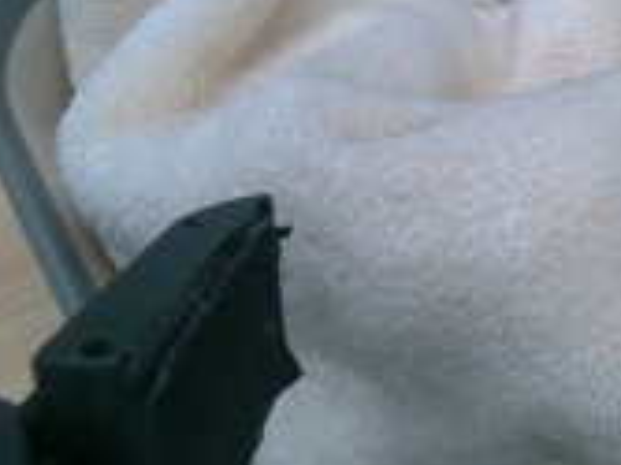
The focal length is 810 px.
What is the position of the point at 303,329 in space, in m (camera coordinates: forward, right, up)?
(0.163, -0.001, -0.019)

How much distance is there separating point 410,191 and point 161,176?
0.058 metres

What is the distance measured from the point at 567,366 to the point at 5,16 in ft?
0.559

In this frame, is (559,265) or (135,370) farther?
(559,265)

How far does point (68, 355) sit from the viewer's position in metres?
0.073

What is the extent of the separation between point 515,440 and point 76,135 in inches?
4.59

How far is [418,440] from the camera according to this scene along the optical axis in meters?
0.152

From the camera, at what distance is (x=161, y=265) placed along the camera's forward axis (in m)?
0.087

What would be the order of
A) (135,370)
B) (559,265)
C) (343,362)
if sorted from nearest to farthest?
(135,370) < (559,265) < (343,362)

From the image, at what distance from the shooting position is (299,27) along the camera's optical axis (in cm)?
21.0

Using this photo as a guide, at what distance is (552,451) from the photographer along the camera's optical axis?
13.6cm

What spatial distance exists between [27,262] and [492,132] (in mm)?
206

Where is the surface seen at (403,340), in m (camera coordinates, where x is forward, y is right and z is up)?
(0.141, 0.017, -0.019)

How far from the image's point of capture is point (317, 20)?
213 millimetres

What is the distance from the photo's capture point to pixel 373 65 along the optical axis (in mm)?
186

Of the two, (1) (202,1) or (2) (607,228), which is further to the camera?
(1) (202,1)

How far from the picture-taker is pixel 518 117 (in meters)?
0.140

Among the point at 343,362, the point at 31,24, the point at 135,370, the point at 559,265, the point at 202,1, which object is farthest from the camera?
the point at 31,24

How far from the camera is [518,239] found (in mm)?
130

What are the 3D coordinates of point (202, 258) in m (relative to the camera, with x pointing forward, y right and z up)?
(0.087, -0.010, -0.003)

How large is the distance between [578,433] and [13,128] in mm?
153
